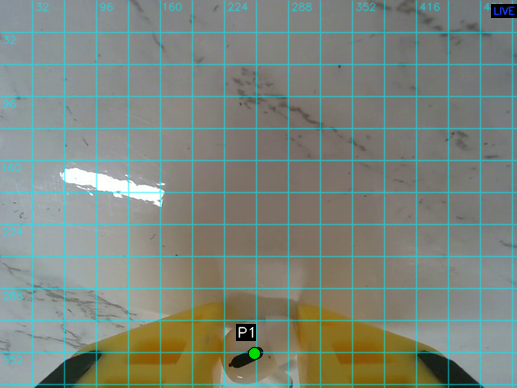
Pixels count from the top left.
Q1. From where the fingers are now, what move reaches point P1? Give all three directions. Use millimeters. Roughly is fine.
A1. left 1 mm, down 1 mm and back 12 mm

